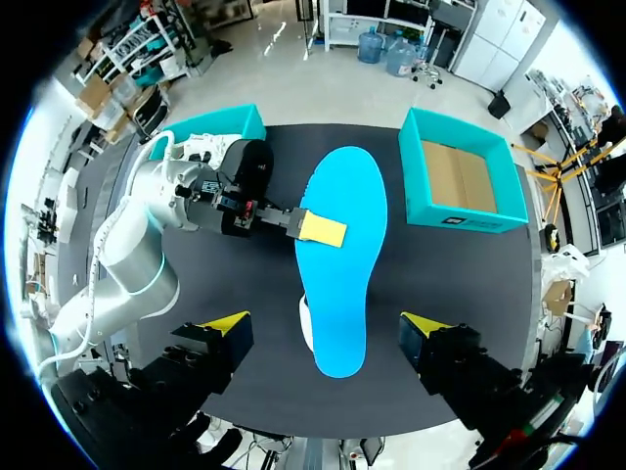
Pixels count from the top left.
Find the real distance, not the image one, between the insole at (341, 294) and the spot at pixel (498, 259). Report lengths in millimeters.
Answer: 614 millimeters
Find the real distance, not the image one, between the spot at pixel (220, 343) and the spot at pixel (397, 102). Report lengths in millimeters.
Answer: 2118 millimeters
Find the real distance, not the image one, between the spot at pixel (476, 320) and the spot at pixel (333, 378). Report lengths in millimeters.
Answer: 449 millimeters
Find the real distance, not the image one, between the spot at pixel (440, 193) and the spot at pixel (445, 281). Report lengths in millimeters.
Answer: 254 millimeters
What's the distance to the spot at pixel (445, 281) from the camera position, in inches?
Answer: 19.2 inches
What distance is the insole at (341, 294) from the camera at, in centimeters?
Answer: 20.0 centimeters
